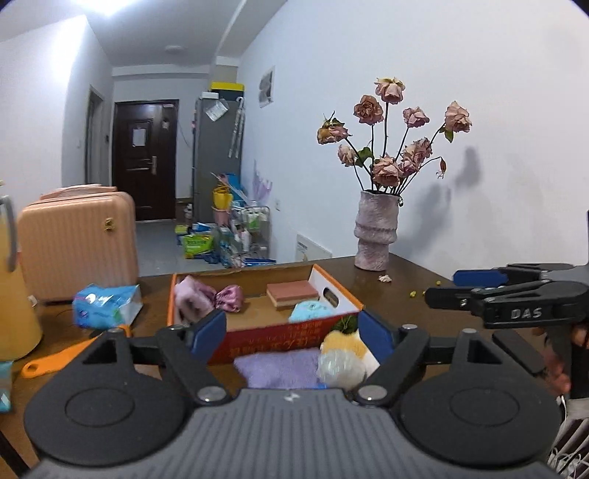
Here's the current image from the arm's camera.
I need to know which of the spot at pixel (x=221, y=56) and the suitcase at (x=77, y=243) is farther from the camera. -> The spot at pixel (x=221, y=56)
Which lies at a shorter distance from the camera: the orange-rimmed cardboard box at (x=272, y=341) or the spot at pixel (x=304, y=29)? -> The orange-rimmed cardboard box at (x=272, y=341)
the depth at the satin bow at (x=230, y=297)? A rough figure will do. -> Roughly 55 cm
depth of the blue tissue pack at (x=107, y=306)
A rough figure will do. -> Roughly 43 cm
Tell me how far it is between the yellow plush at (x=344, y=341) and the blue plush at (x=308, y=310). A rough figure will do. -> Roughly 13 cm
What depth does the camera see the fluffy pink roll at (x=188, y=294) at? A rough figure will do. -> Roughly 45 cm
